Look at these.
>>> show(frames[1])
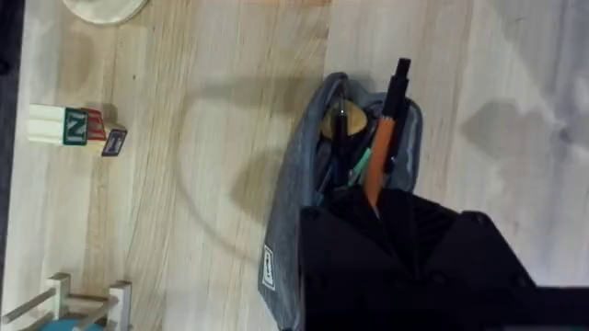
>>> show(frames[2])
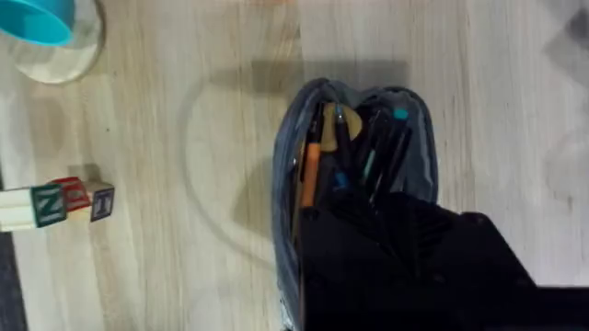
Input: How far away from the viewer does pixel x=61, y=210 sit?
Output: roughly 264 mm
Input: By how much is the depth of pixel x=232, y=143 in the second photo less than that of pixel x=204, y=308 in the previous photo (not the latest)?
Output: 47 mm
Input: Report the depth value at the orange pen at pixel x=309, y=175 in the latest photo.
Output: roughly 255 mm
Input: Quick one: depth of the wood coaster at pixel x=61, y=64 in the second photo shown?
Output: roughly 311 mm
